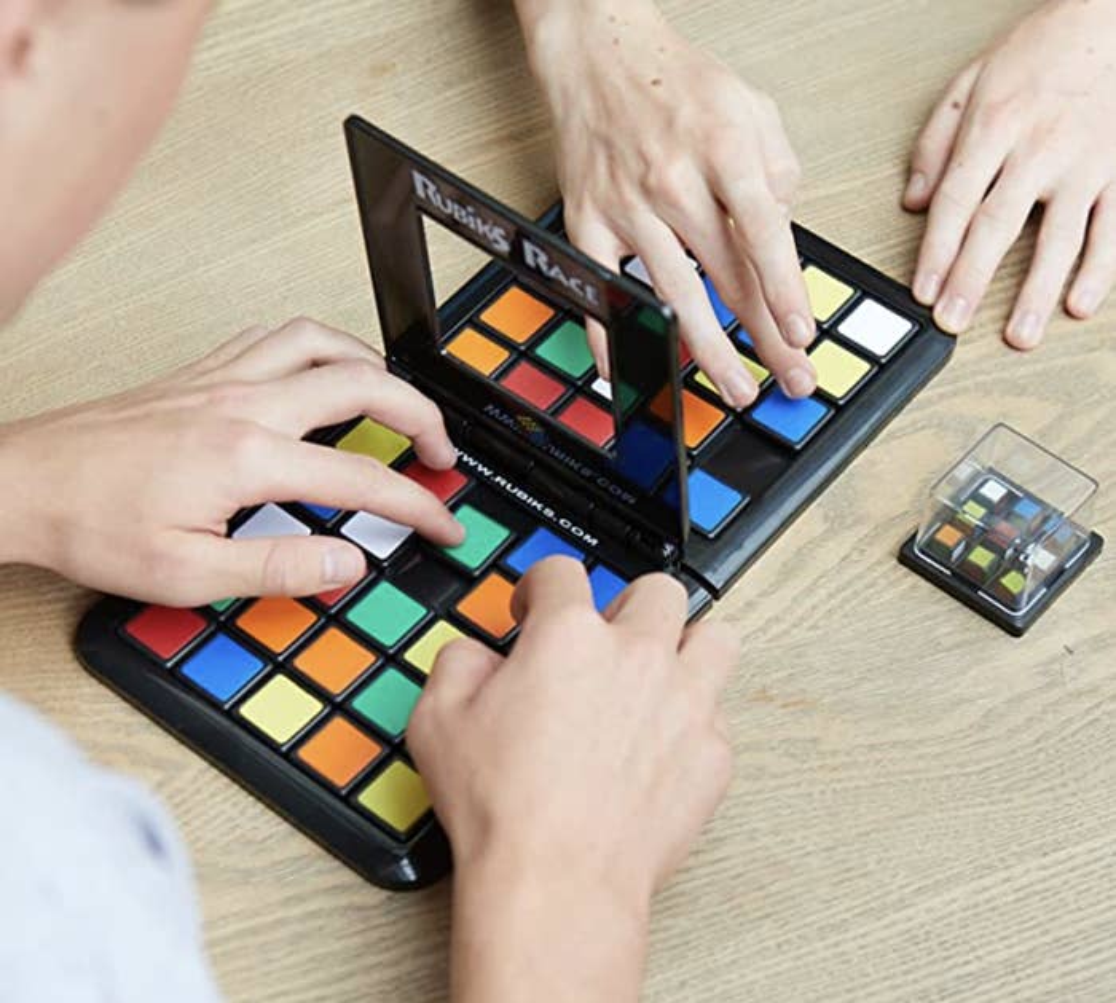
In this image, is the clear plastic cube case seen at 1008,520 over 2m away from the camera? no
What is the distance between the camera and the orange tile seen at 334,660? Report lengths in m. about 0.919m
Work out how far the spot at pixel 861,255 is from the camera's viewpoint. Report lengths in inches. about 40.2in
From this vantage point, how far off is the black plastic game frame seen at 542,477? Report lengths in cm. about 95.1cm
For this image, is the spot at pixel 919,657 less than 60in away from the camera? yes
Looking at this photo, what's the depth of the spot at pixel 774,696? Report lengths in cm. about 92.2cm
